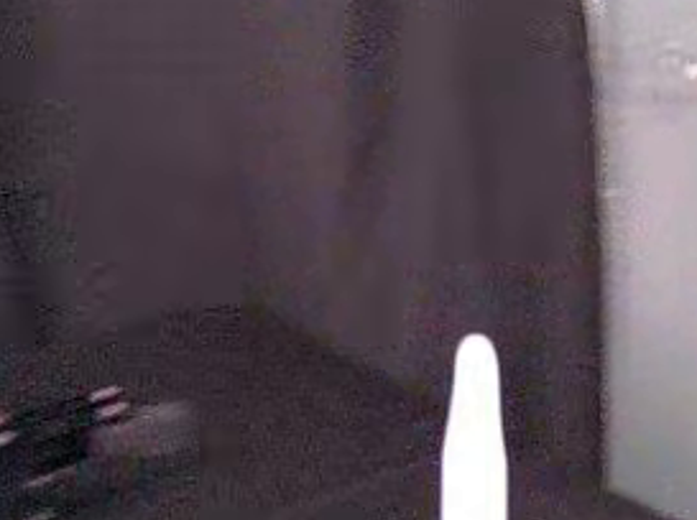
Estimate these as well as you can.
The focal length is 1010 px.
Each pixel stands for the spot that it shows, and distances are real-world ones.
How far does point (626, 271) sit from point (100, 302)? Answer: 45.3 centimetres
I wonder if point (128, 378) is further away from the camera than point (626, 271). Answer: nope
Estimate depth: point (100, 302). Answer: 83.3 centimetres
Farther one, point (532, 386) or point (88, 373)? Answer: point (532, 386)
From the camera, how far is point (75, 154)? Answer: 78.5 centimetres
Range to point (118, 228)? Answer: 82.1 centimetres
